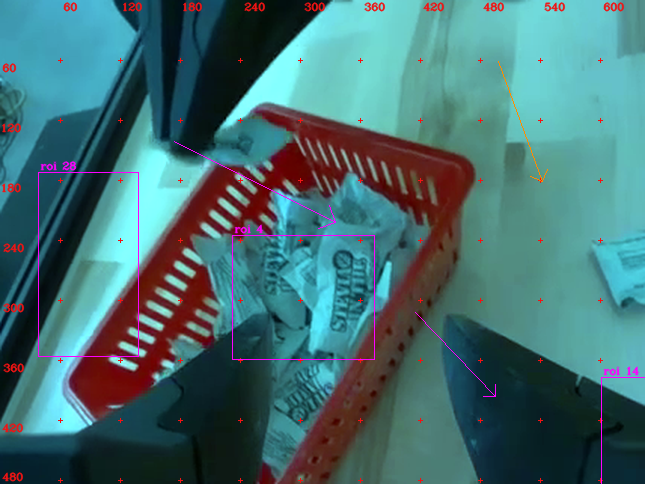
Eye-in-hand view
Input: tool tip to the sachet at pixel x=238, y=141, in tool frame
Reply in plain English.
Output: Getting the fingertips onto the sachet at pixel x=238, y=141 requires moving 4.1 centimeters left, 3.0 centimeters up and 10.2 centimeters forward.
